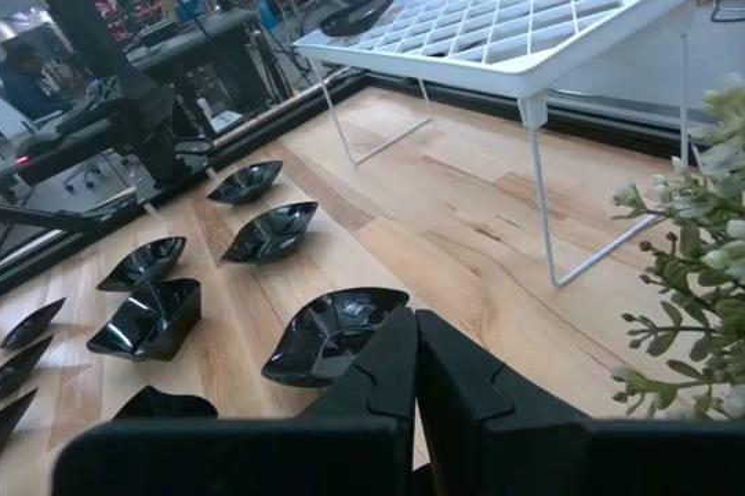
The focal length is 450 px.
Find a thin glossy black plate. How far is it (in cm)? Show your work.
Position in the image: (333, 328)
Edge pixels: (283, 383), (369, 288)
Span in pixels = √((369 − 283)² + (383 − 288)²) = 128 px
Physical span ≈ 8.7 cm
Distance = focal length × physical span / span in pixels = 450 × 8.7 / 128 = 30.6 cm
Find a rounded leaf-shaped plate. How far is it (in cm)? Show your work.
Position in the image: (145, 266)
Edge pixels: (98, 288), (185, 245)
Span in pixels = √((185 − 98)² + (288 − 245)²) = 97 px
Physical span ≈ 10.9 cm
Distance = focal length × physical span / span in pixels = 450 × 10.9 / 97 = 50.6 cm
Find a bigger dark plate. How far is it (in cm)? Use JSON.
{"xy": [142, 335], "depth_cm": 41.9}
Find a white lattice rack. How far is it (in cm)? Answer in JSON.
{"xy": [498, 47], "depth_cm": 26.5}
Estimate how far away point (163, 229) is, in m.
0.64
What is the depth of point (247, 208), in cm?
58.5
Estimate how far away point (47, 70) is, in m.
2.68
